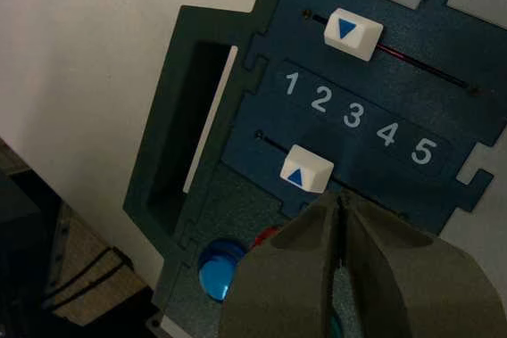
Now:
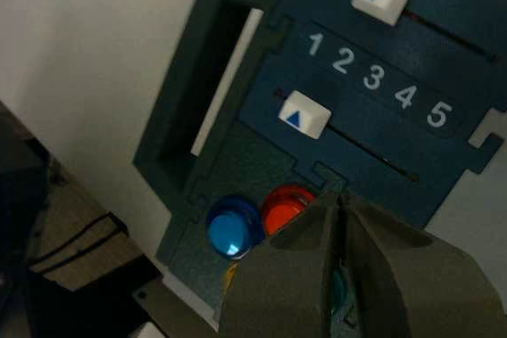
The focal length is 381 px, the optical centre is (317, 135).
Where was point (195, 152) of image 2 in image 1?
[186, 190]
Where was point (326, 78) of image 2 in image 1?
[305, 117]
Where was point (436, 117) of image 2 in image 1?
[422, 154]
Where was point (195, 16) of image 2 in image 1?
[172, 59]
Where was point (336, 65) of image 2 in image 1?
[315, 104]
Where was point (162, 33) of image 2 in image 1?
[151, 67]
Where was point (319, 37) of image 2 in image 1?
[295, 75]
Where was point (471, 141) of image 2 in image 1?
[459, 177]
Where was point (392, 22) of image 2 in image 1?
[366, 58]
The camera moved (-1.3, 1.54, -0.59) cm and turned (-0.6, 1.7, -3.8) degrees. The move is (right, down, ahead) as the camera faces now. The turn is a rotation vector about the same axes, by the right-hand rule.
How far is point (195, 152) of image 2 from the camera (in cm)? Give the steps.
Match in image 1: (186, 190)
Lens distortion: small
With the camera's turn undone = (186, 190) rotated by (0.6, -1.7, 3.8) degrees = (170, 177)
Shift in x = 170 - 195 = -25 px
Pixels from centre = 170 - 317 = -147 px
Depth = (focal length * move right - pixels from centre * move ahead) / shift = (381 * (-1.3) - (-147) * (-0.59)) / (-25) = (-495.3 - 86.73) / (-25) = -582.03 / (-25) = 23.3 cm
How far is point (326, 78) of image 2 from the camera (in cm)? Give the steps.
Match in image 1: (305, 117)
Lens distortion: small
With the camera's turn undone = (305, 117) rotated by (0.6, -1.7, 3.8) degrees = (295, 112)
Shift in y = 112 - 78 = 34 px
Pixels from centre = 112 - 135 = -23 px
Depth = (focal length * move down - pixels from centre * move ahead) / shift = (381 * 1.54 - (-23) * (-0.59)) / 34 = (586.74 - 13.57) / 34 = 573.17 / 34 = 16.9 cm
